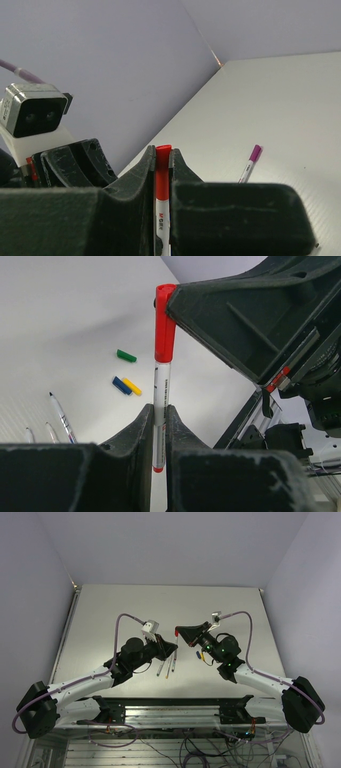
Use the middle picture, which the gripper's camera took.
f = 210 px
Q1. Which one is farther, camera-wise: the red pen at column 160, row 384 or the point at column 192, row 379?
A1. point at column 192, row 379

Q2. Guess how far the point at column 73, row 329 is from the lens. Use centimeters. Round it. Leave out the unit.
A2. 38

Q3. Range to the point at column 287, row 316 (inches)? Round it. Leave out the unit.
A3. 5

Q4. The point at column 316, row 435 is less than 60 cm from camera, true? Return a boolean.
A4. True

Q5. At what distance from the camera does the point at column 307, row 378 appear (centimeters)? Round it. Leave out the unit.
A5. 20

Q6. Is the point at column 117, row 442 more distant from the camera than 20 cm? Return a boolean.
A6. False

